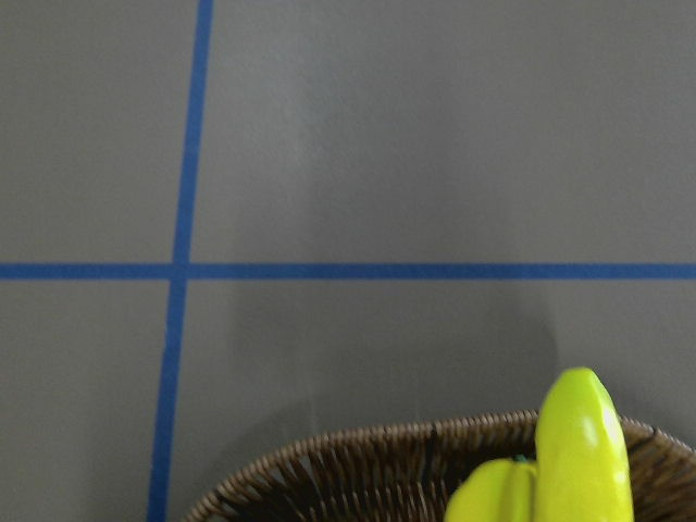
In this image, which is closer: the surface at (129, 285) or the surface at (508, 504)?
The surface at (508, 504).
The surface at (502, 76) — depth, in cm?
33.3 centimetres.
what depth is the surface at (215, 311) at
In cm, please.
29.2 centimetres.
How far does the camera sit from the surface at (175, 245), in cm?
30.0 centimetres.
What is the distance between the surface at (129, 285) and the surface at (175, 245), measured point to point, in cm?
3.5 centimetres.
